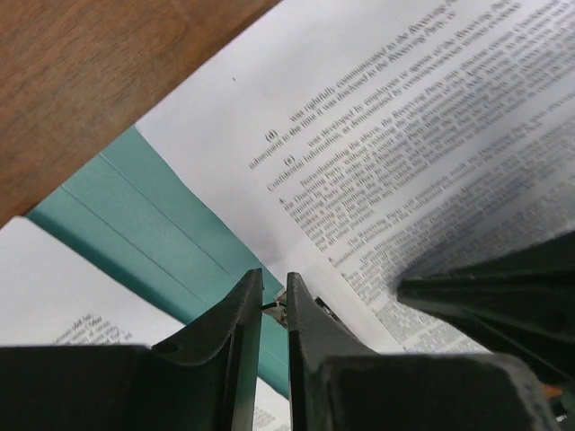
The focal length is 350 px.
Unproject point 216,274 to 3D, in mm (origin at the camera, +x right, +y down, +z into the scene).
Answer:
(-36, 27, 167)

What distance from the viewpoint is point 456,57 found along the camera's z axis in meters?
0.138

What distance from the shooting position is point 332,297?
0.186 meters

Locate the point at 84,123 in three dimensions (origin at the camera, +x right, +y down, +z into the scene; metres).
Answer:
(-0.076, -0.035, 0.127)

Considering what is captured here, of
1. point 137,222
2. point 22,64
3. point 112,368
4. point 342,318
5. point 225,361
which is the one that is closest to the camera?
point 112,368

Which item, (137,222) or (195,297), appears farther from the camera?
(195,297)

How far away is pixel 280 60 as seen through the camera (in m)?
0.128

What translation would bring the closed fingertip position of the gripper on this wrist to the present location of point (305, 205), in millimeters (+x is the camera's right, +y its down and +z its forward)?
(13, -30, 9)

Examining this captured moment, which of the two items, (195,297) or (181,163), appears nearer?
(181,163)

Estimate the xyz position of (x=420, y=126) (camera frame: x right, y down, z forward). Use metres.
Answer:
(0.054, -0.040, 0.150)

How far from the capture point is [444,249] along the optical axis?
185mm

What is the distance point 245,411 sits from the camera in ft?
0.301

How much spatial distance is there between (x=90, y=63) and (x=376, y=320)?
181 millimetres

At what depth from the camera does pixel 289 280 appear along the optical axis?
0.127m

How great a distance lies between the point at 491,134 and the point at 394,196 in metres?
0.051

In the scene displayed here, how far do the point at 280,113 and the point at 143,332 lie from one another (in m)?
0.128

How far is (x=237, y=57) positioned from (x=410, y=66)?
6.7 cm

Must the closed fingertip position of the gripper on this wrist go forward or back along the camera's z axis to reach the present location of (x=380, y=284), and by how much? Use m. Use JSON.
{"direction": "forward", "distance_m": 0.040}

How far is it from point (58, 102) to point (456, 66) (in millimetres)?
151

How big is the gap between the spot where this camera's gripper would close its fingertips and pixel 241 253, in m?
0.024

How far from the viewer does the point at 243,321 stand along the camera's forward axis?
90 millimetres

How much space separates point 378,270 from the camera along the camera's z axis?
0.602 ft

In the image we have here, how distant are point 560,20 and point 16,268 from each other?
0.247 metres

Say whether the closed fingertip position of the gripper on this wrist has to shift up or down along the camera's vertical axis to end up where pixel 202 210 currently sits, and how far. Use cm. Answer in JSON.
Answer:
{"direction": "up", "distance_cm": 2.8}

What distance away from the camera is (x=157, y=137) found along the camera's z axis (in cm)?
13.3

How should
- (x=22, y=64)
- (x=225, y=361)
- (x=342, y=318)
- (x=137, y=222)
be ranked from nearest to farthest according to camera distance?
(x=225, y=361) → (x=22, y=64) → (x=137, y=222) → (x=342, y=318)

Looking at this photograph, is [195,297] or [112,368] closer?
[112,368]
